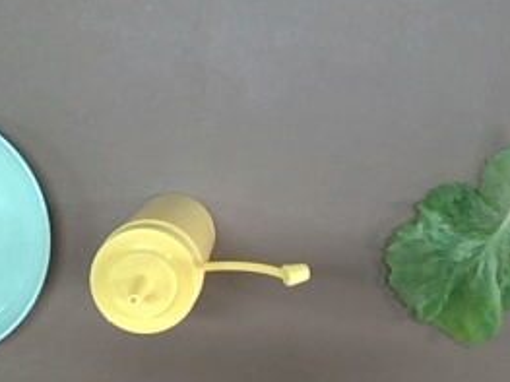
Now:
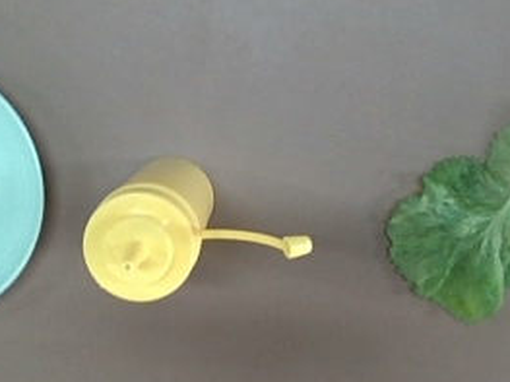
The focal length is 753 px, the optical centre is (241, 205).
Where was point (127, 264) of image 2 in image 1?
[132, 298]
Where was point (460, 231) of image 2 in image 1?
[456, 256]
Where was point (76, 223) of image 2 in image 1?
[82, 261]
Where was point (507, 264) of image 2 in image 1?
[503, 287]
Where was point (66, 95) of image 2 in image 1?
[70, 138]
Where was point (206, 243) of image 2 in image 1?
[208, 275]
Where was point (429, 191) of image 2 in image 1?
[424, 217]
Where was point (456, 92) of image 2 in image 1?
[446, 121]
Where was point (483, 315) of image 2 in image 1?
[483, 337]
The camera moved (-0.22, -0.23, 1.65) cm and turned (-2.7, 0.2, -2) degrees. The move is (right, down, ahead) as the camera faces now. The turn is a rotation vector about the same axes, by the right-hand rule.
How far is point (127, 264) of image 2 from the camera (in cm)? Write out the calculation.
Same point in image 1: (132, 298)
Lens distortion: small
Without the rotation = (132, 298) rotated by (2.7, -0.2, 2) degrees = (127, 258)
Disparity in y = 258 - 264 = -6 px, too small to triangulate
Depth ≈ 39.8 cm
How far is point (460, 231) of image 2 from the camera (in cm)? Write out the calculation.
Same point in image 1: (456, 256)
Lens distortion: small
Without the rotation = (456, 256) rotated by (2.7, -0.2, 2) degrees = (451, 228)
Disparity in x = 451 - 460 = -9 px, too small to triangulate
Depth ≈ 54.9 cm
